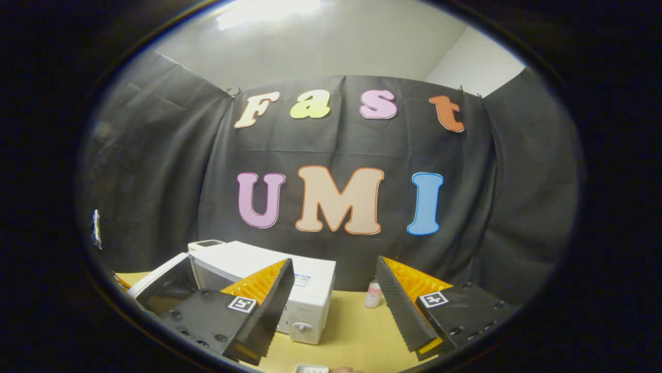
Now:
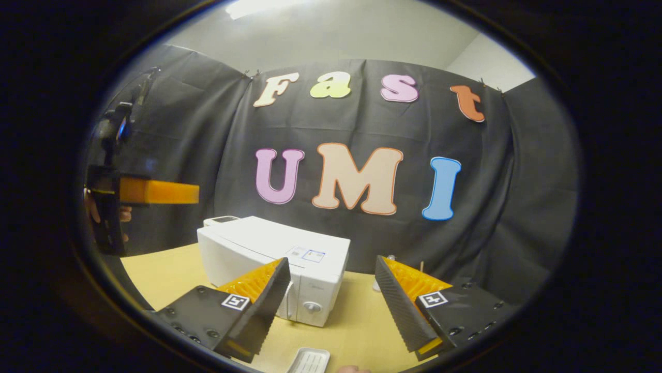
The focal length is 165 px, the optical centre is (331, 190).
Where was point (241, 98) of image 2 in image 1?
[222, 117]
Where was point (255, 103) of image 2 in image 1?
[236, 124]
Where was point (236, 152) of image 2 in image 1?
[218, 176]
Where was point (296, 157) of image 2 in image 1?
[277, 181]
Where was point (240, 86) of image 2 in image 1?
[221, 104]
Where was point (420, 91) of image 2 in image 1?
[399, 106]
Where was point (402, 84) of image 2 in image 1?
[381, 100]
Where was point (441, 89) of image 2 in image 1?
[420, 102]
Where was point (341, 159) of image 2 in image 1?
[321, 182]
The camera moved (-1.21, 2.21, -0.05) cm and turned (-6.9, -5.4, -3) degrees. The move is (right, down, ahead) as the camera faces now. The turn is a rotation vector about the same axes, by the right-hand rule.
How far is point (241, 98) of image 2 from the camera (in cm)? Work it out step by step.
In image 1: (222, 117)
Lens distortion: too large to triangulate
Depth by eye ≈ 81.1 cm
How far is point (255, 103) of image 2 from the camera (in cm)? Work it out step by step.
In image 1: (236, 124)
Lens distortion: too large to triangulate
Depth by eye ≈ 77.2 cm
